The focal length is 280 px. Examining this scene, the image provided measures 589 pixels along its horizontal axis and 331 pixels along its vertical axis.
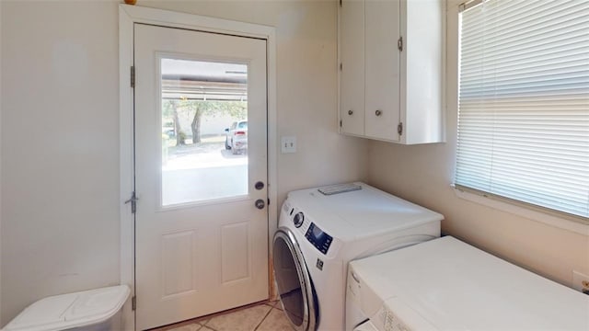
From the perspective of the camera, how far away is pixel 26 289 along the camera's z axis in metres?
1.53

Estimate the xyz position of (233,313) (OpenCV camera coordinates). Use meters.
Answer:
(-0.43, 1.04, 1.96)

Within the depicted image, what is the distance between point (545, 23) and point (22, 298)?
2872 mm

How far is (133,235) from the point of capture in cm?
169

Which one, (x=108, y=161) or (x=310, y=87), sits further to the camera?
(x=310, y=87)

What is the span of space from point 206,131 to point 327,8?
1.29 metres

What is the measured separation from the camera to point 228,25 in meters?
1.79

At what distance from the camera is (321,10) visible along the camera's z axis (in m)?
2.07

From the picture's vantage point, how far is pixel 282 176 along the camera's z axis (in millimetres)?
2049

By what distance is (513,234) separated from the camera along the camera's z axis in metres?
1.32

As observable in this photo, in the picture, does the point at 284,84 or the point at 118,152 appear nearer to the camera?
the point at 118,152

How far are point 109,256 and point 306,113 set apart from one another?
1582mm

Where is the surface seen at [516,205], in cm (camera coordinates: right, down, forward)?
(104, 19, 129)

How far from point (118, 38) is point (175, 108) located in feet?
1.57

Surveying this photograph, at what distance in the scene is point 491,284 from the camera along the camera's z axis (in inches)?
42.7

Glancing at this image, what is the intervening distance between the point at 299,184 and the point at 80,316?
1464mm

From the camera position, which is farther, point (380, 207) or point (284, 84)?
point (284, 84)

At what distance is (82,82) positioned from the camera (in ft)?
5.04

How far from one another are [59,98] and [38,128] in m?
0.19

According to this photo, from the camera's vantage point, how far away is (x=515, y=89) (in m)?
1.26

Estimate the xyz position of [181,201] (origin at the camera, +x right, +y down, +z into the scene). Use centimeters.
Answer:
(-73, 24, 180)
